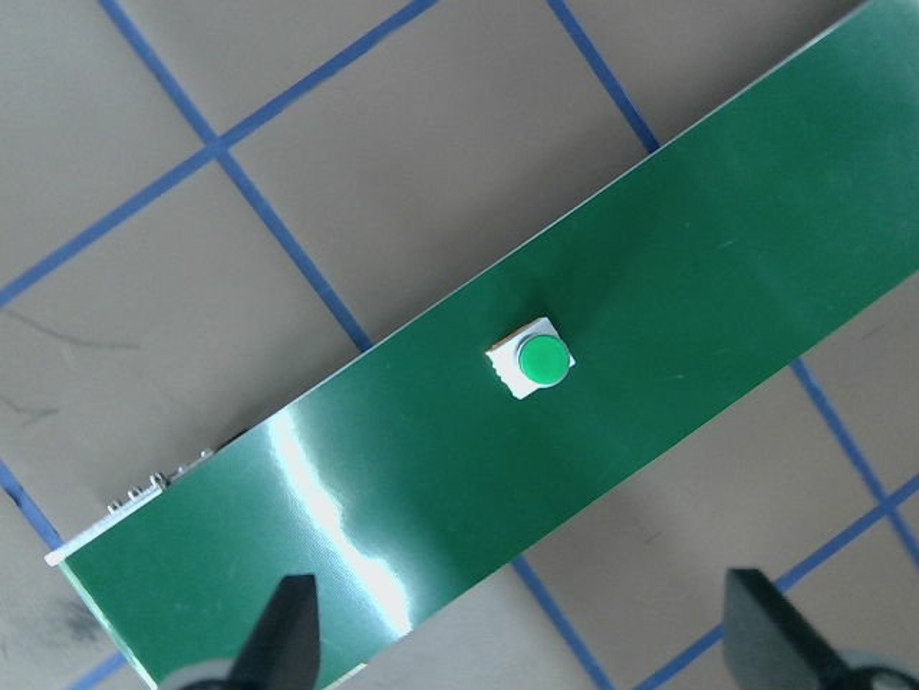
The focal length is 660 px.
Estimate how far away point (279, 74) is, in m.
0.439
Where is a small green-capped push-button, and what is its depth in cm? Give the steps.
Position in the image: (543, 358)
Opposite edges: (543, 334), (543, 385)
Size in the image = 385 - 334 = 51 px
True size ≈ 2.8 cm
Depth = focal length × true size / size in the image = 660 × 2.8 / 51 = 36.2 cm
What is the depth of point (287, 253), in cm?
44.4
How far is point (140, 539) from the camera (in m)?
0.374
